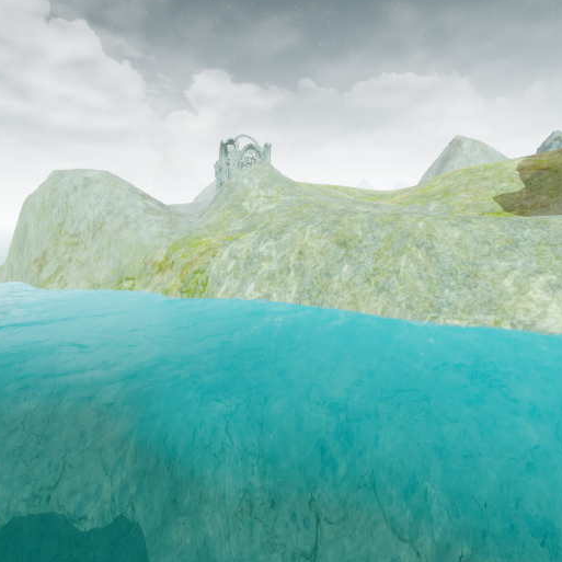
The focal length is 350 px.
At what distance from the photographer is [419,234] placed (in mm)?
15891

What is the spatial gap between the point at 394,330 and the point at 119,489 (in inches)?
476

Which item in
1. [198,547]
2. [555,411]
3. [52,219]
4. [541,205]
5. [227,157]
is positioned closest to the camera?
[555,411]

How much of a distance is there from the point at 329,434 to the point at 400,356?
371 cm

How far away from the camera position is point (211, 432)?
1208 centimetres

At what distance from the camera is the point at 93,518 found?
13277 mm

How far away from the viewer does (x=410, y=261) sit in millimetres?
15141

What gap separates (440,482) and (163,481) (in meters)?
9.05

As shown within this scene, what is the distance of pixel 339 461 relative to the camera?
11.1m

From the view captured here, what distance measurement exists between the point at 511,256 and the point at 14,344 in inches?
991

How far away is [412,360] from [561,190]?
1651cm

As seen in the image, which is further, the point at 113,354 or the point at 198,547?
the point at 113,354

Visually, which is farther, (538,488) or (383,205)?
(383,205)

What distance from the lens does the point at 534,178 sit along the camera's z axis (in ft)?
73.1

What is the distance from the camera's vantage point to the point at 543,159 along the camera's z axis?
24303 mm

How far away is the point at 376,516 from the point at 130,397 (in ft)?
36.6

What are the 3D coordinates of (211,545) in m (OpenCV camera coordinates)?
(-2.13, 8.04, 10.79)

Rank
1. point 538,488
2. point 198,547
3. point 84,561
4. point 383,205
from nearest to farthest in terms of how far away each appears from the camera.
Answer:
point 538,488, point 198,547, point 84,561, point 383,205

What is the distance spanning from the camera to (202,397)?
13093mm

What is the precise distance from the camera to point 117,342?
18165 mm

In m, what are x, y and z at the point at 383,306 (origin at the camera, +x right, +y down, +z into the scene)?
(4.13, 1.00, 14.37)

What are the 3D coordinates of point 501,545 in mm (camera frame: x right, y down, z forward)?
(5379, 6466, 8952)

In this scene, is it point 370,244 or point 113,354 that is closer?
point 370,244
